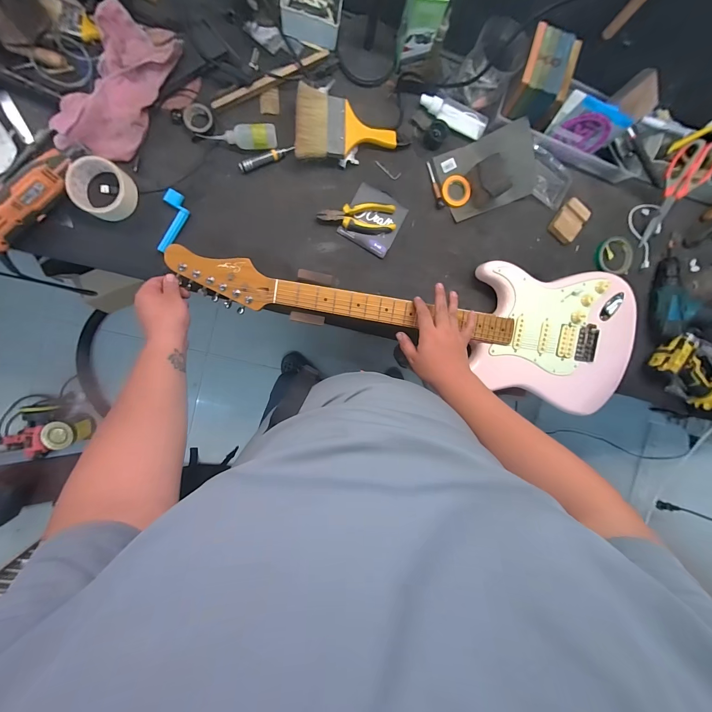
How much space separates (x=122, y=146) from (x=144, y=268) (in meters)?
0.209

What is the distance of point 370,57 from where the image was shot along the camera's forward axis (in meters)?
0.581

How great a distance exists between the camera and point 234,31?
554mm

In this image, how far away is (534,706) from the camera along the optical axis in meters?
0.132

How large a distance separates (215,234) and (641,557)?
2.393 feet

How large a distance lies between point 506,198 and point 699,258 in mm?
537

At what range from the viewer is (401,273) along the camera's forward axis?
63.6 cm

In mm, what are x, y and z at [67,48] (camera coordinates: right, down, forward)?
(-491, -523, 514)

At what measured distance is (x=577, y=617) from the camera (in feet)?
0.514

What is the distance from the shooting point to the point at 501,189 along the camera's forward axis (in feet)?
1.983

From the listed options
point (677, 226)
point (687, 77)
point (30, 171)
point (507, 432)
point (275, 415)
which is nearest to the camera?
point (275, 415)

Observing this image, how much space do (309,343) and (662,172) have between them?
1169 millimetres

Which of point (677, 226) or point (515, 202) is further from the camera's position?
point (677, 226)

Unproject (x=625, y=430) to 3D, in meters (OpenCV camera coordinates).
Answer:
(0.980, 0.271, 1.100)

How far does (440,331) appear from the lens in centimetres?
52.3

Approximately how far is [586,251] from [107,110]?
0.985 meters

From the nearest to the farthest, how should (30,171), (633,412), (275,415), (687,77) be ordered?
(275,415)
(30,171)
(687,77)
(633,412)

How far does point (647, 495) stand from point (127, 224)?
165.8cm

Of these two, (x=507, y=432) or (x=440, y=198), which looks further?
(x=440, y=198)

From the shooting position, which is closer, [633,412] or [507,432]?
[507,432]

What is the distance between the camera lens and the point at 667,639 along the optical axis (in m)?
0.157

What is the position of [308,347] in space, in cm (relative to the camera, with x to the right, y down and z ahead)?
(-21.5, -3.7, 136.0)

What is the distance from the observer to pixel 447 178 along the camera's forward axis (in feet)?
2.066
